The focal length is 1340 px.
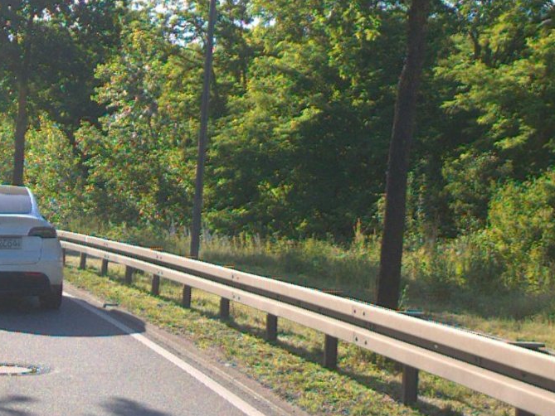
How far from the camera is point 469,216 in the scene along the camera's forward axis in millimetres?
35436

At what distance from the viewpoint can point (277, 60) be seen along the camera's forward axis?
4388 centimetres

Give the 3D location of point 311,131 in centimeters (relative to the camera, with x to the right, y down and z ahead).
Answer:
(102, -226, 4179)

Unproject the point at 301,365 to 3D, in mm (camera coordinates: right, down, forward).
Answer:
(196, 1292, 11729)

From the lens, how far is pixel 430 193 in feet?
123

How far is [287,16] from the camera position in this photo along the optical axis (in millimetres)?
46155

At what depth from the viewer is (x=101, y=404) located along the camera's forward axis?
32.3 ft

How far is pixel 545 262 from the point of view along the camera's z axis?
27.3m

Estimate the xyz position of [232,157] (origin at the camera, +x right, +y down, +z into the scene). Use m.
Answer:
(-1.43, -1.51, 42.89)

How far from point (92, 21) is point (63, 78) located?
177cm

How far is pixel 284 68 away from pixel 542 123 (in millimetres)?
10122

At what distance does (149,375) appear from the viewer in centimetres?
1155

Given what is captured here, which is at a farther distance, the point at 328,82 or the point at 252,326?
the point at 328,82

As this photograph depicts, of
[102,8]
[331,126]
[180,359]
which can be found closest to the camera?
[180,359]

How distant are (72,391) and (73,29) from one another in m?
25.8

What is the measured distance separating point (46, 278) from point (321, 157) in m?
26.4

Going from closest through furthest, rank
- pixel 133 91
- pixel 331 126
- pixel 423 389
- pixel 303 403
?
pixel 303 403 → pixel 423 389 → pixel 331 126 → pixel 133 91

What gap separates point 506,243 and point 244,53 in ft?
87.8

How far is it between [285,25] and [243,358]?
36023mm

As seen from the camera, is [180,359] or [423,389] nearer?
[423,389]

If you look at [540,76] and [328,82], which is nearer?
[540,76]

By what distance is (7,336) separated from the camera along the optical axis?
1430 centimetres

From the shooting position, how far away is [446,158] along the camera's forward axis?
4379cm
